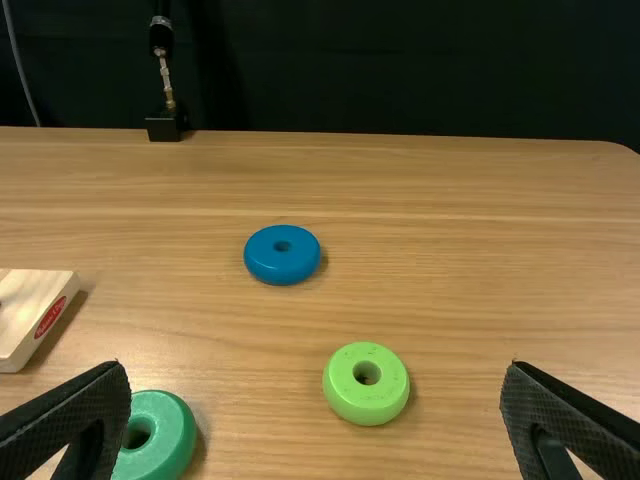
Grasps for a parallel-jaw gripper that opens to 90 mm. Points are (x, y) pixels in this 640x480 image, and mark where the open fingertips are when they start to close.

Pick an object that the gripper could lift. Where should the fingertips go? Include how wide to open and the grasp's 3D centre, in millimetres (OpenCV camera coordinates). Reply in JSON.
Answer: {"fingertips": [[307, 376], [423, 404]], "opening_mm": 75, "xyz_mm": [32, 94, 246]}

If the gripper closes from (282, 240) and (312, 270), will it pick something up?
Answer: No

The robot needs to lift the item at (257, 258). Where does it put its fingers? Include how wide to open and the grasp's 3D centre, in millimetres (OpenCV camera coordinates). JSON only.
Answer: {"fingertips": [[233, 261], [330, 257]], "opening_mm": 87, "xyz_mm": [-28, 16, 349]}

